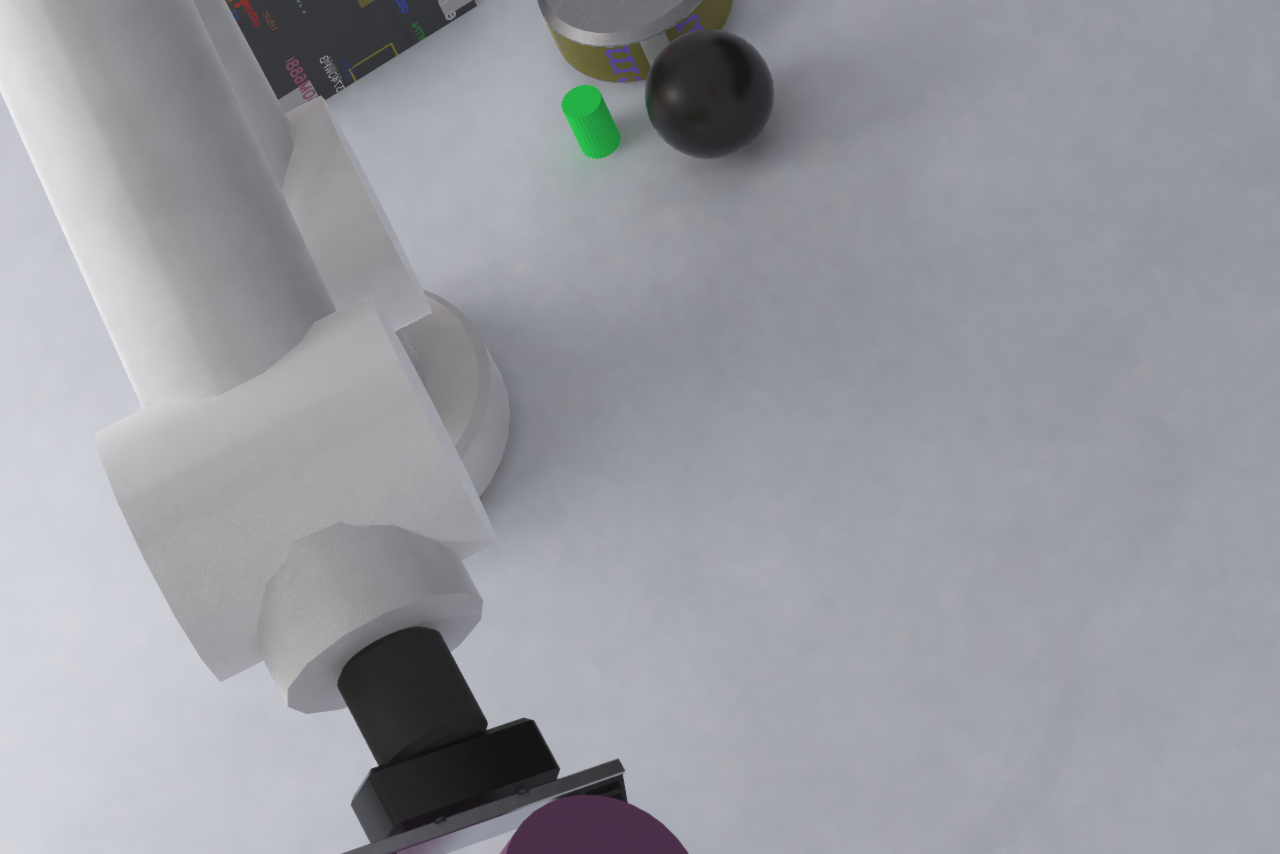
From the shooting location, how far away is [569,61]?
1.983 m

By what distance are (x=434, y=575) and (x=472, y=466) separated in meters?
0.342

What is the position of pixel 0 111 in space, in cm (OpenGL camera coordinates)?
(-30.3, 14.9, -207.9)

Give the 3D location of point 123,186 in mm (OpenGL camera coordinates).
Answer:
(-181, 84, -1542)

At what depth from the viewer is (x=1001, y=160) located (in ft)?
6.199

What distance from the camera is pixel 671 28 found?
1.946 m

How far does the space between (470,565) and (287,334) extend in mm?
333

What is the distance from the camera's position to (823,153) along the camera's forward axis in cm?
192.0

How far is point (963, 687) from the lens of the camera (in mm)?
1744

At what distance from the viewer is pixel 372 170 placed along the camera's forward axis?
1.990 meters

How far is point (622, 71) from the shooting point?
6.442 feet

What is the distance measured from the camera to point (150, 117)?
1.546 meters

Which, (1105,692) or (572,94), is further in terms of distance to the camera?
(572,94)

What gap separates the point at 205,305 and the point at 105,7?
11.6cm

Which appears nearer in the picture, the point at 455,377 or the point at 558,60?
the point at 455,377

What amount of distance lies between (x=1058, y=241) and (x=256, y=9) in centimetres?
38.1
